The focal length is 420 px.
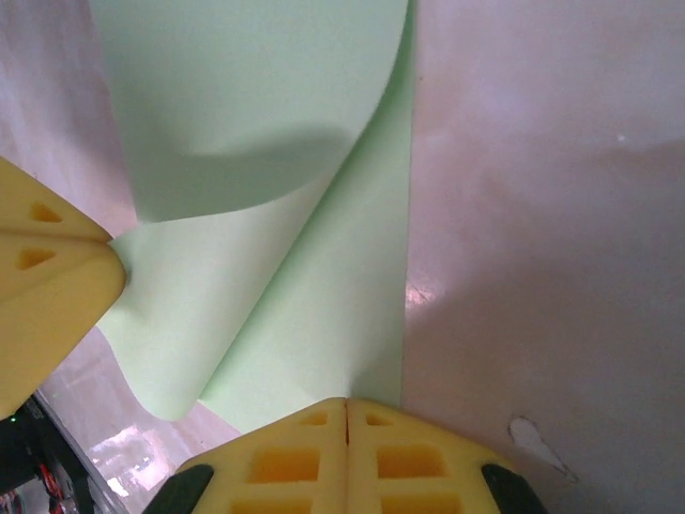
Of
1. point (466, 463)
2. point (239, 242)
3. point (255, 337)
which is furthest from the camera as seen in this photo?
point (255, 337)

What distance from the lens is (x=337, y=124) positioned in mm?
74

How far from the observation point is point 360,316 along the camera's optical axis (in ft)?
0.277

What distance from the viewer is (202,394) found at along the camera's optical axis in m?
0.140

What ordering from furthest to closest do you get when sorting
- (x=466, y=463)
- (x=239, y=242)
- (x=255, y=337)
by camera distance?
(x=255, y=337)
(x=239, y=242)
(x=466, y=463)

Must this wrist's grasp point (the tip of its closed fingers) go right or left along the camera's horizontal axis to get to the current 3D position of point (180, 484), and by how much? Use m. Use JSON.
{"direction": "left", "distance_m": 0.024}

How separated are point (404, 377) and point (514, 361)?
0.023m

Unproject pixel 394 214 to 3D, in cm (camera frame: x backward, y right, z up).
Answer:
(-7.3, 0.9, 0.8)

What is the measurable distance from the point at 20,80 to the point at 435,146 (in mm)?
199

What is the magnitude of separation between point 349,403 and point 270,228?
0.129ft

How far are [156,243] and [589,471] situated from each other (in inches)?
3.75

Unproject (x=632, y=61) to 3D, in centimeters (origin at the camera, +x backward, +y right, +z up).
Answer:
(-4.7, 3.3, 2.2)

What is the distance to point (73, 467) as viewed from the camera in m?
0.317

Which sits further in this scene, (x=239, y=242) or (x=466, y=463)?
(x=239, y=242)

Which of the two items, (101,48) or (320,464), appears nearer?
(320,464)

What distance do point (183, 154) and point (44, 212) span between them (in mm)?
35

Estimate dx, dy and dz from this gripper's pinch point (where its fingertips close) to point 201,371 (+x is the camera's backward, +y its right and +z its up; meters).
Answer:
(-0.023, -0.040, 0.005)

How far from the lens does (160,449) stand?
18.5 centimetres

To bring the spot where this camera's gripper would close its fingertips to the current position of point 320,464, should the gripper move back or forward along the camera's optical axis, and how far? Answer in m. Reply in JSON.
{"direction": "back", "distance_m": 0.028}

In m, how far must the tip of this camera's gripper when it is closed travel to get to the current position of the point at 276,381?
0.024

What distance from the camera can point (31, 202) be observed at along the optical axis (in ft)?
0.285

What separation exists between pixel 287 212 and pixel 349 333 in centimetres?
2.8

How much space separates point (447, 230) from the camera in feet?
0.220

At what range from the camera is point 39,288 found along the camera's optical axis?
3.03 inches

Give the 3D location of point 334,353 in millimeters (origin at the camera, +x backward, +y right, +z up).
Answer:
(-92, -2, -20)

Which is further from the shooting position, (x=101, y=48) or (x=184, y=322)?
(x=101, y=48)

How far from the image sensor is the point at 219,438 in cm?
14.1
